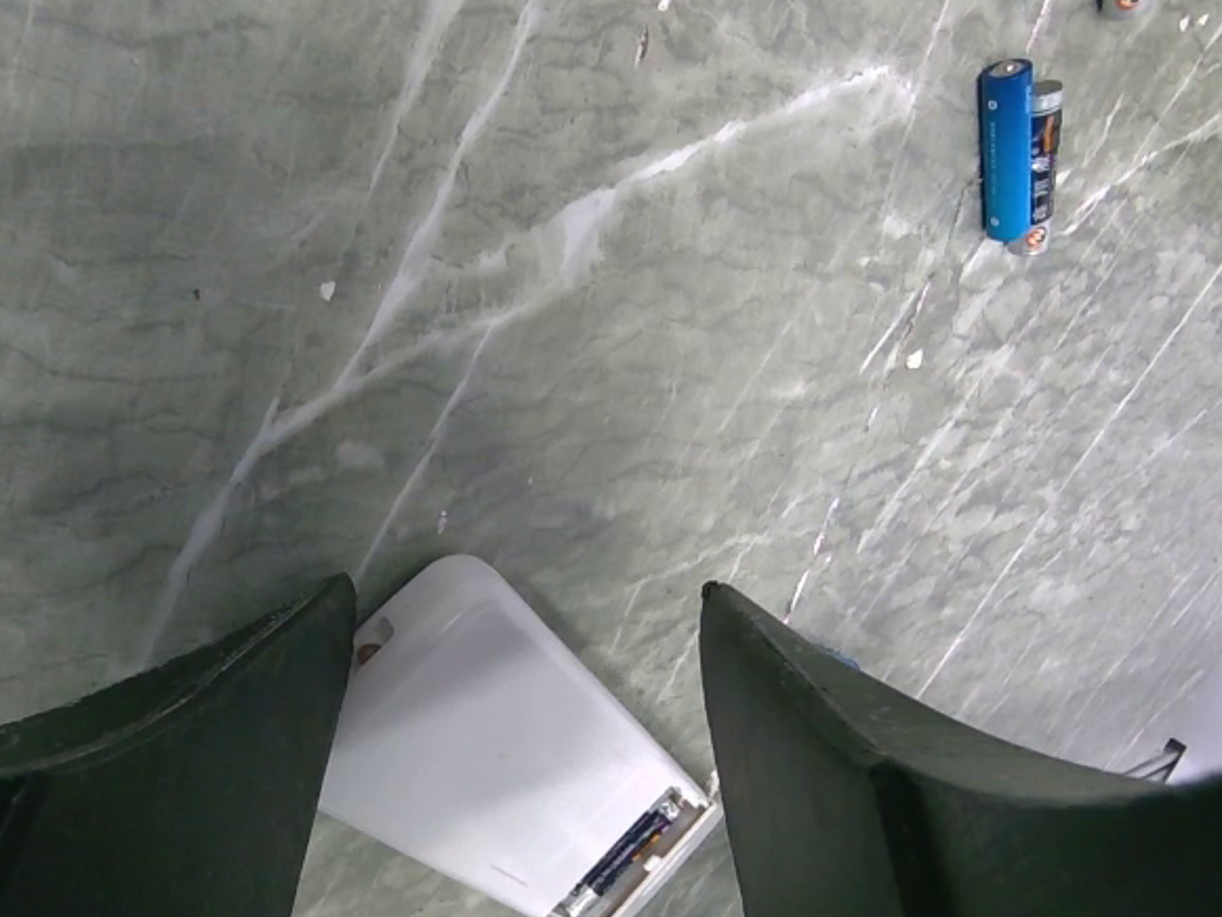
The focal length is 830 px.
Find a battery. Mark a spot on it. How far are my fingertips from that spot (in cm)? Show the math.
Where the fingertips would meet: pixel (521, 597), depth ≈ 14.9 cm
Battery: pixel (1008, 83), depth ≈ 18.5 cm
Forward = object depth - fingertip depth = 18.5 - 14.9 = 3.6 cm
Right of the fingertips ≈ 10.9 cm
Down from the fingertips ≈ -11.3 cm
Total distance = √(forward² + right² + down²) = √(3.6² + 10.9² + (-11.3)²) = 16.1 cm
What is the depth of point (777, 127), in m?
0.162
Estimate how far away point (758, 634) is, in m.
0.116
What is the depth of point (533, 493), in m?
0.168
